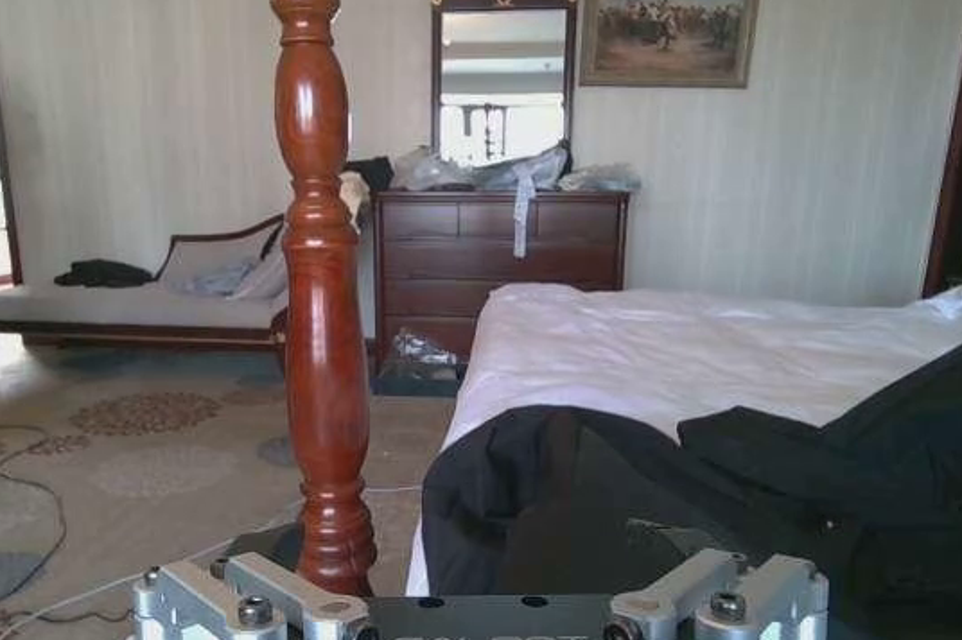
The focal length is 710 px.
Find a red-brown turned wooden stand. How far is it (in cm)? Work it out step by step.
Location: (316, 276)
Endpoints: (289, 266), (354, 262)
Span in the image = √((354 - 289)² + (266 - 262)²) = 65 px
Actual span ≈ 7.2 cm
Depth = focal length × actual span / span in the image = 710 × 7.2 / 65 = 78.6 cm
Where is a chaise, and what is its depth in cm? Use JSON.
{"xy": [124, 302], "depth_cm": 333.1}
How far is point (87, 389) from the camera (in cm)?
320.9
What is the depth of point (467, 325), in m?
3.414
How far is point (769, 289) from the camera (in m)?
3.703
